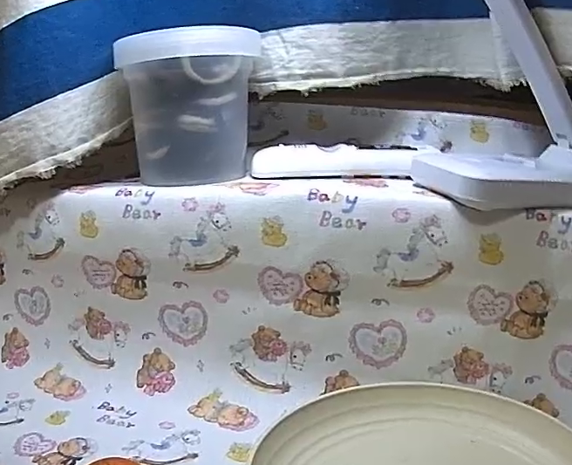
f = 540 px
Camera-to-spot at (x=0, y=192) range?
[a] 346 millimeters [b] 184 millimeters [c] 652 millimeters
a
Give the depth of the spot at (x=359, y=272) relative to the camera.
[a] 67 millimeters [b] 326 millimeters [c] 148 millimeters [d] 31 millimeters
b
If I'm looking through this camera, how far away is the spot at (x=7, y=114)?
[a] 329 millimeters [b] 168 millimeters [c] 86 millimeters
a
